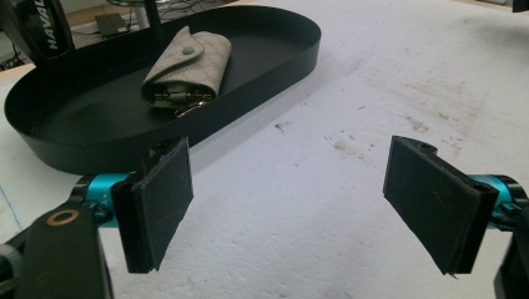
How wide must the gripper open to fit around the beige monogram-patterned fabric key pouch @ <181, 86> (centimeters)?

5.7 centimeters, roughly.

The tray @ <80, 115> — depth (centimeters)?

Somewhere near 22.6 centimeters.

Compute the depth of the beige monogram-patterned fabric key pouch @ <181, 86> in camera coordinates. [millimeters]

Estimated at 223 millimeters.

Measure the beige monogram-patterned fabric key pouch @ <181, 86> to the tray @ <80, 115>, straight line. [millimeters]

Roughly 89 millimeters in a straight line.

